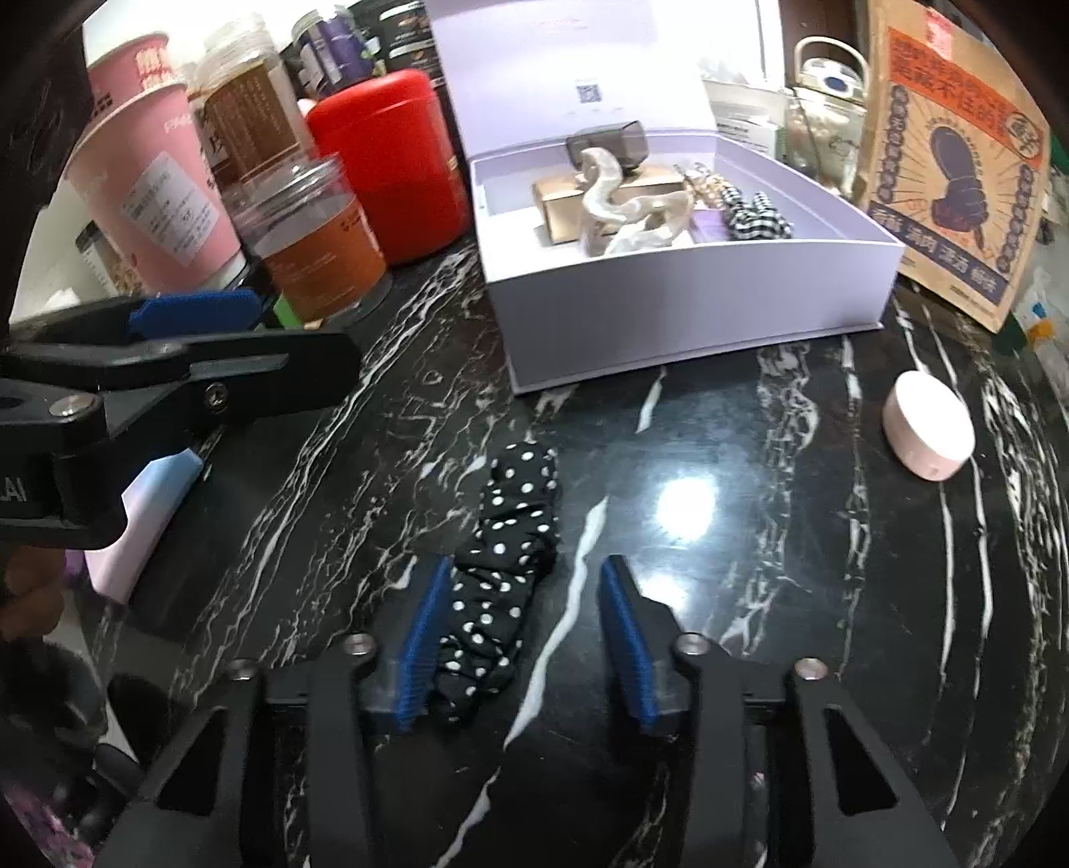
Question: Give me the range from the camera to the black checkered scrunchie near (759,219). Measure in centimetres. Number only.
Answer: 17.4

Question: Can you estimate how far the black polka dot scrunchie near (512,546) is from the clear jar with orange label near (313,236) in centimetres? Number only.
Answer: 21.5

